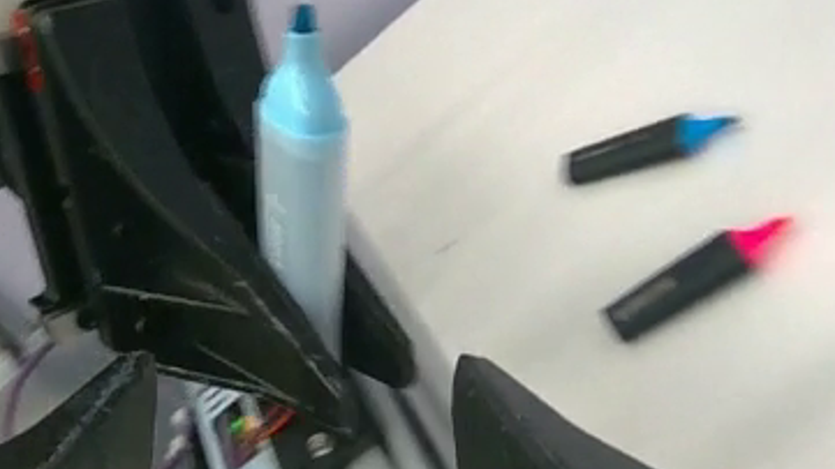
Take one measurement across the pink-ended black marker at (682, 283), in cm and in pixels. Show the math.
Actual size ≈ 10.1 cm
Edge pixels: (610, 325), (792, 220)
Apparent size = sqrt((792 - 610)^2 + (325 - 220)^2) = 210 px
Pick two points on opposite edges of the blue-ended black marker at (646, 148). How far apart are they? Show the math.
Actual size ≈ 9.8 cm
Edge pixels: (565, 175), (737, 118)
Apparent size = sqrt((737 - 565)^2 + (175 - 118)^2) = 181 px
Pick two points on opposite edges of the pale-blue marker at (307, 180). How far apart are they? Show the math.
Actual size ≈ 2.0 cm
Edge pixels: (257, 180), (345, 180)
Apparent size = 345 - 257 = 88 px
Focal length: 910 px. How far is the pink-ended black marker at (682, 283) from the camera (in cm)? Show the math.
Depth = focal length * actual size / apparent size = 910 * 10.1 / 210 = 43.8 cm
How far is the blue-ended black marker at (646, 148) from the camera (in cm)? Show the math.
Depth = focal length * actual size / apparent size = 910 * 9.8 / 181 = 49.3 cm
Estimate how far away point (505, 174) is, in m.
0.594
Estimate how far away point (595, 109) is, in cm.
57.7
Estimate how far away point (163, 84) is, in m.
0.247
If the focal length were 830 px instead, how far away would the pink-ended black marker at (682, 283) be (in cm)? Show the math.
Depth = focal length * actual size / apparent size = 830 * 10.1 / 210 = 39.9 cm
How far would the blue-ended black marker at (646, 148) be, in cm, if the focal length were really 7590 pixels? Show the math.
Depth = focal length * actual size / apparent size = 7590 * 9.8 / 181 = 411.0 cm
